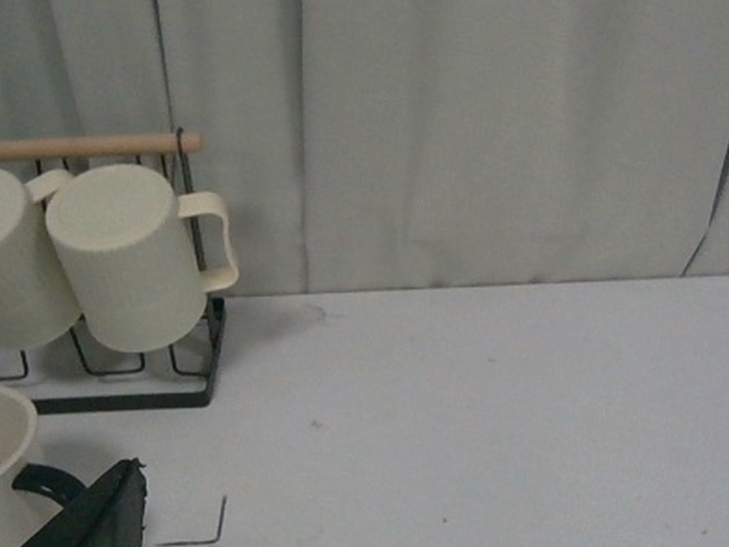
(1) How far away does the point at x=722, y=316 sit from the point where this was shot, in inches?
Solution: Looking through the camera, the point at x=722, y=316 is about 24.3 in away.
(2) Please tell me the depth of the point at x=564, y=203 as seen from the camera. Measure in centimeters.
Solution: From the viewpoint of this photo, the point at x=564, y=203 is 60.7 cm away.
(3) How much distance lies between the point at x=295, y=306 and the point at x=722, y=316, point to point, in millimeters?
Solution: Measured point to point, the point at x=295, y=306 and the point at x=722, y=316 are 358 mm apart.
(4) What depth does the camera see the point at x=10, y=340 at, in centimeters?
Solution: The point at x=10, y=340 sits 47.1 cm from the camera.
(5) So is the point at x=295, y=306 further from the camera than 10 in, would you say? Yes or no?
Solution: yes
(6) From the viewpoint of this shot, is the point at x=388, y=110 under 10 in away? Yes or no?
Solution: no
